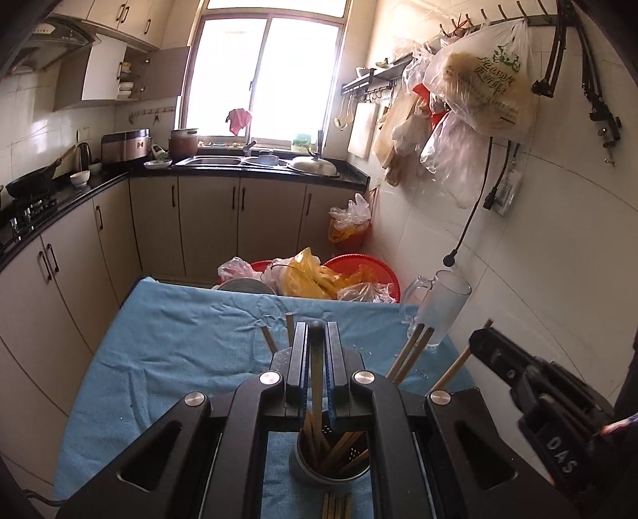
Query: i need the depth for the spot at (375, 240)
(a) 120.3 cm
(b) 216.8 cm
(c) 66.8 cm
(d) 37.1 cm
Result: (a)
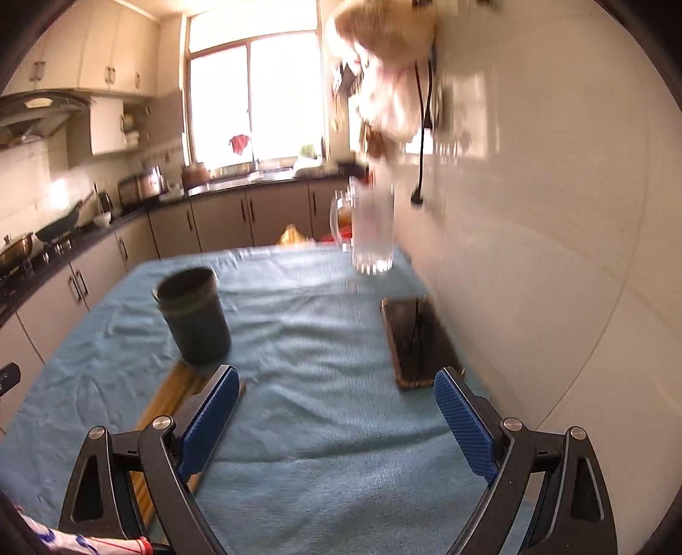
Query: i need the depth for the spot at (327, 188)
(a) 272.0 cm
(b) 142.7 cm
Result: (b)
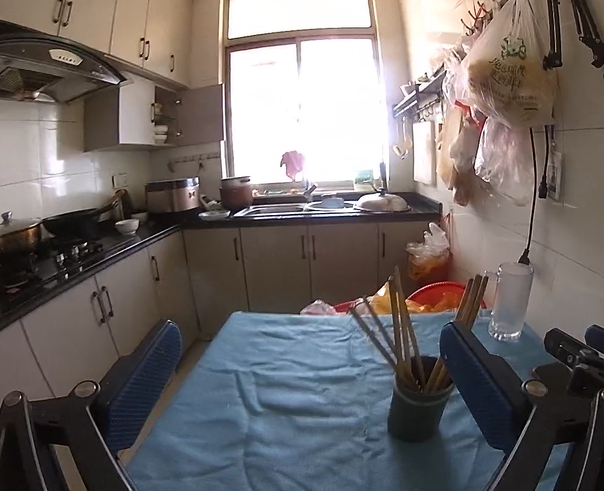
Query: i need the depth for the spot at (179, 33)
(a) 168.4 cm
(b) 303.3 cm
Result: (a)
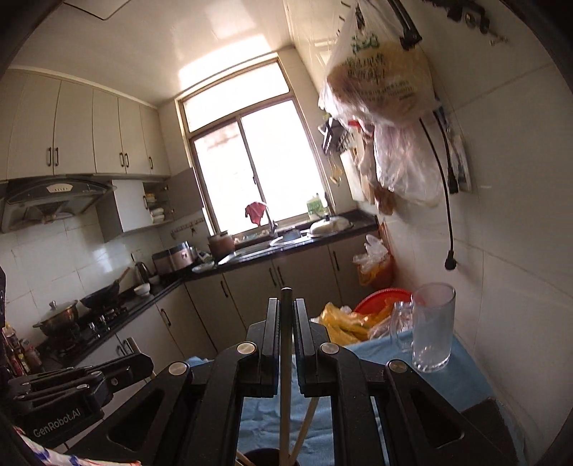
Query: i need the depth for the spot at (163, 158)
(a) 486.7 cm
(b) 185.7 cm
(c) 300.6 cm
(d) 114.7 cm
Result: (b)
